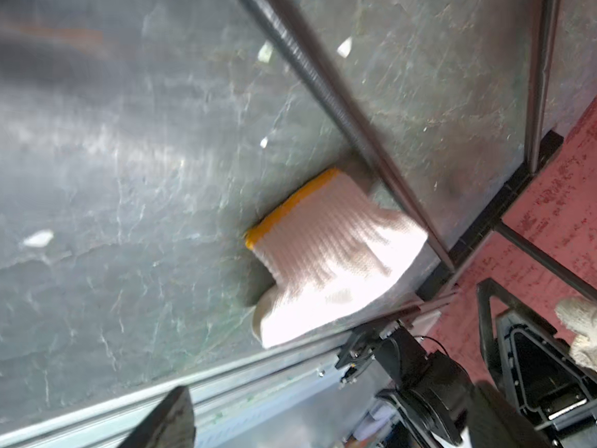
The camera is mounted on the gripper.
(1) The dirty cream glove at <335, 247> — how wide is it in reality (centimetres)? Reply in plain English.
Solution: The span of the dirty cream glove at <335, 247> from edge to edge is 9.9 cm.
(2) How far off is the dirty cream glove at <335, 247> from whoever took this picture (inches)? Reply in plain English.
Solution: Seen from the camera, the dirty cream glove at <335, 247> lies at a depth of 8.1 in.
